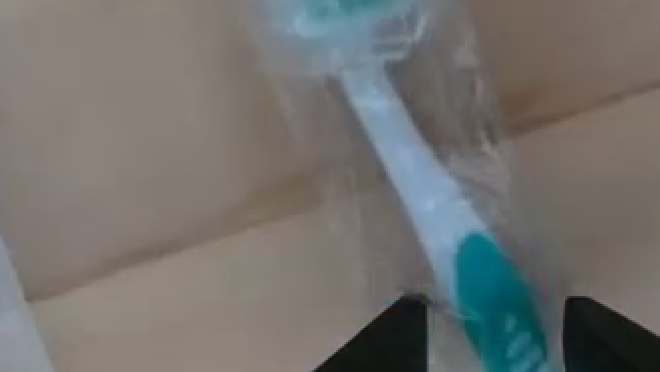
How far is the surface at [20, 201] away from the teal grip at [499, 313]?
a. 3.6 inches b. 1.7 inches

a.

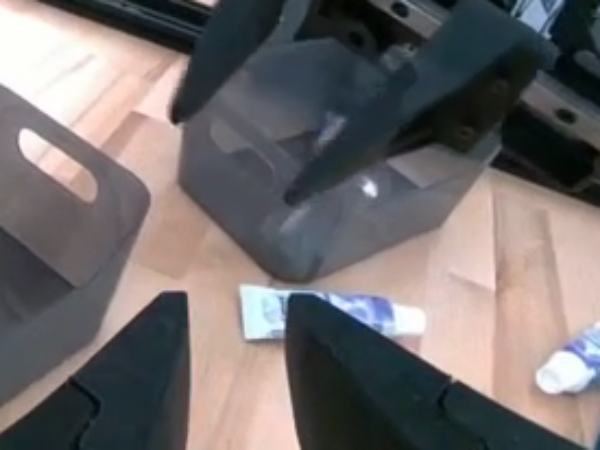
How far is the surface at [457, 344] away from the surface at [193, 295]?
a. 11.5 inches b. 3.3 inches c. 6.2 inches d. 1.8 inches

c.

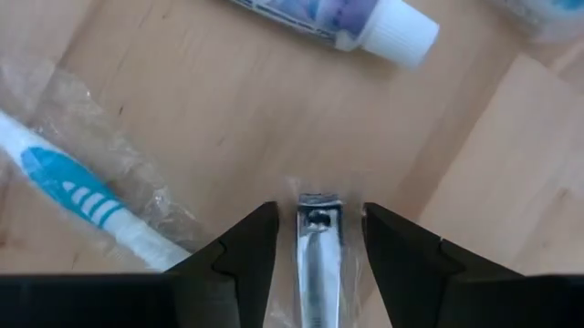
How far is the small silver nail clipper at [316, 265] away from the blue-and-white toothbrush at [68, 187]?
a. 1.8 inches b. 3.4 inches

b.

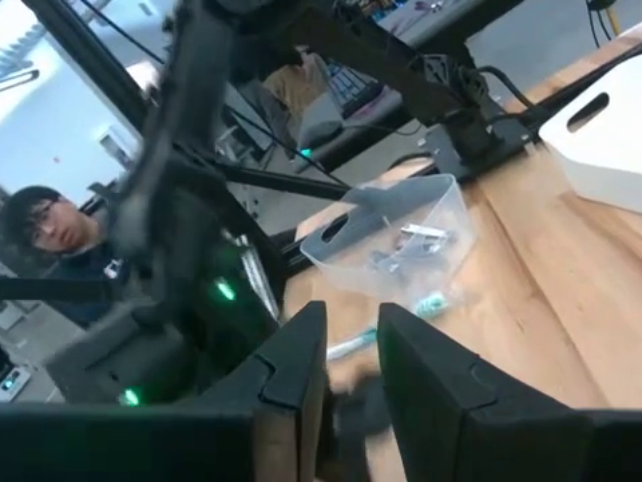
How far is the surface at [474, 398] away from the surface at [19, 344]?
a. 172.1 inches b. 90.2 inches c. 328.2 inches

a.

